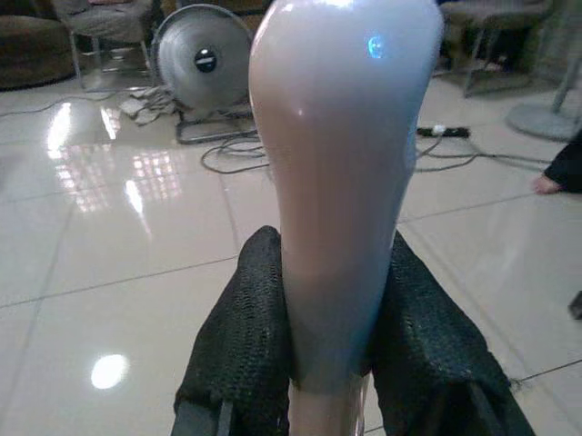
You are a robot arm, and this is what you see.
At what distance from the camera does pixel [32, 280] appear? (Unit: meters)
0.964
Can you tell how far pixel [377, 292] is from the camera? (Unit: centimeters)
6.5
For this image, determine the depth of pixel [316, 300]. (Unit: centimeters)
6.3
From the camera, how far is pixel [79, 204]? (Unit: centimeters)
122.2
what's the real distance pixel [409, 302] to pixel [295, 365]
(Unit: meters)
0.025
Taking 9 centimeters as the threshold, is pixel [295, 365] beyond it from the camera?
No
